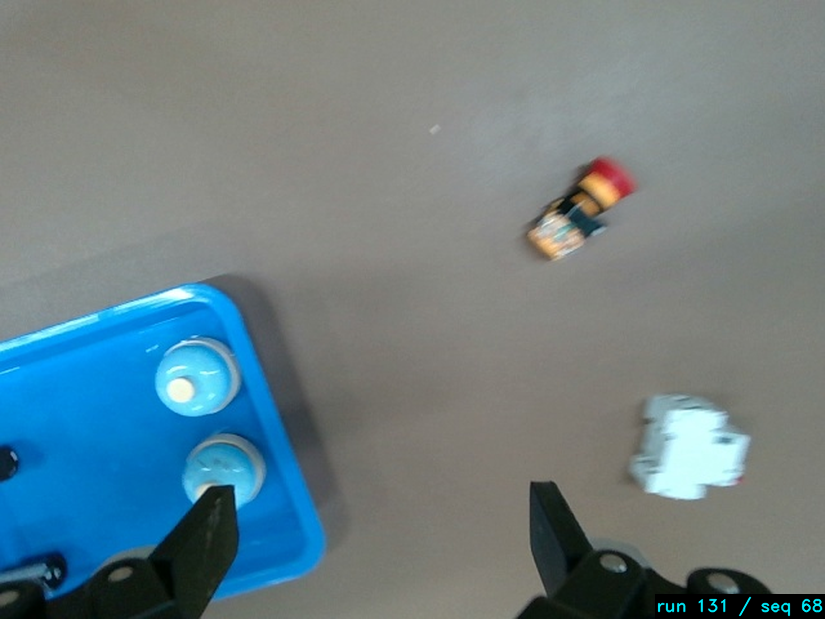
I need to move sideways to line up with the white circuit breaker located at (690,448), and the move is 23.3 cm to the right.
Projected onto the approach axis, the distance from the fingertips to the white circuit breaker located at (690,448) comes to 22.2 cm.
